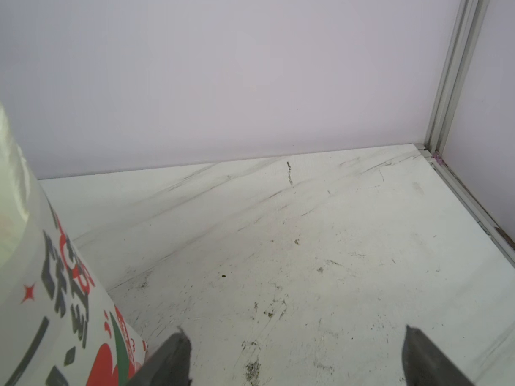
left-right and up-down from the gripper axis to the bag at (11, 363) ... left: 9.8 centimetres, down: 1.1 centimetres
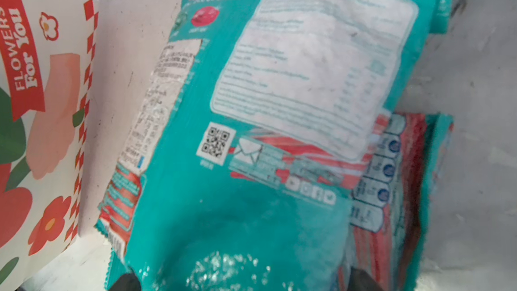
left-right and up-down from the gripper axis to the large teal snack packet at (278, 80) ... right: 1.5 centimetres, up: 5.1 centimetres
